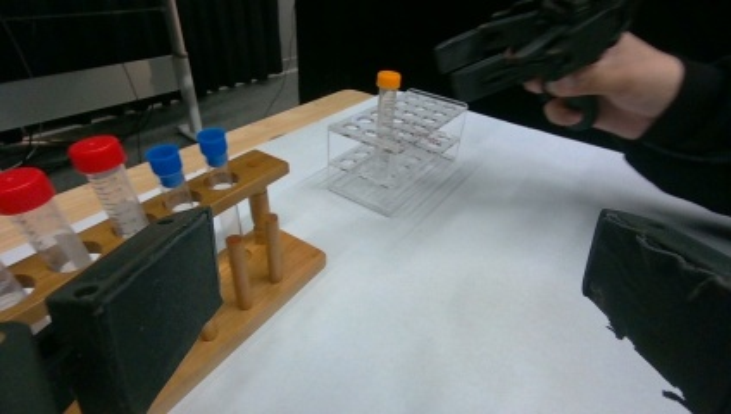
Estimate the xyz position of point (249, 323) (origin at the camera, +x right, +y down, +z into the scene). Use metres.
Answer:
(-0.076, 0.075, 0.243)

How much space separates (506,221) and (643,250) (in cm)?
30.9

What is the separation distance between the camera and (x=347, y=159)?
15.46 inches

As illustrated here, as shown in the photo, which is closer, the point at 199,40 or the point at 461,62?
the point at 461,62

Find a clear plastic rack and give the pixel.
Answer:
(397,154)

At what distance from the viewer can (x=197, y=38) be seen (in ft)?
6.870

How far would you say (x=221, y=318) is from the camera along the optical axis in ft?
0.792

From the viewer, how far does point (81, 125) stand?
184.9cm

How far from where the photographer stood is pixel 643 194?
0.426 metres

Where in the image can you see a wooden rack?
(259, 257)

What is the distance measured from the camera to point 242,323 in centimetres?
24.0

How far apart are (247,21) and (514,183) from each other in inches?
92.50

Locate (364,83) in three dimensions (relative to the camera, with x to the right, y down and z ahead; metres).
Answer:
(-0.004, -0.508, 1.532)

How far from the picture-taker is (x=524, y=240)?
1.137ft

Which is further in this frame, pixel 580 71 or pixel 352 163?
pixel 352 163

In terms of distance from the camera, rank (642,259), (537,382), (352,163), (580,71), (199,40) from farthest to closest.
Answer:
(199,40) > (352,163) > (580,71) > (537,382) > (642,259)

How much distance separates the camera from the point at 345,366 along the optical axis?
23.5cm

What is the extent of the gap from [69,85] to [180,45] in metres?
0.432

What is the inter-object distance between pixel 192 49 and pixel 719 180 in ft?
7.735
